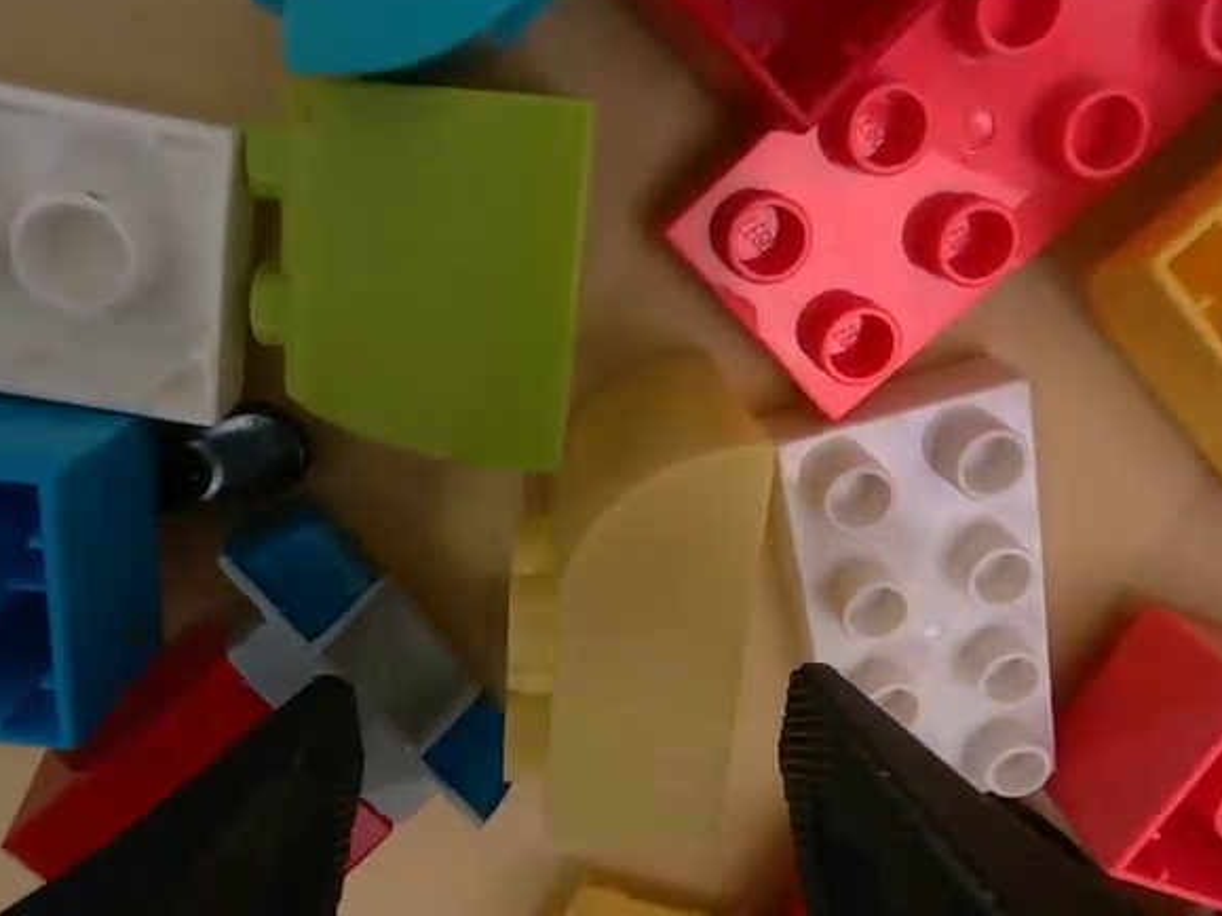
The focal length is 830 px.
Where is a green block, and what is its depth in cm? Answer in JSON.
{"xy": [437, 273], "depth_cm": 7.3}
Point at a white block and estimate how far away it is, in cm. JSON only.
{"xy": [923, 581], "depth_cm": 10.8}
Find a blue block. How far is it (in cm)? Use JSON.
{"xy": [5, 581], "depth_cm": 8.4}
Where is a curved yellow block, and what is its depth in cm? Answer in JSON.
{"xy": [659, 611], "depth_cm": 8.1}
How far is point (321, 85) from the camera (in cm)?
7.1
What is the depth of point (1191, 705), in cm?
10.8
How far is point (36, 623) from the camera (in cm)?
8.9
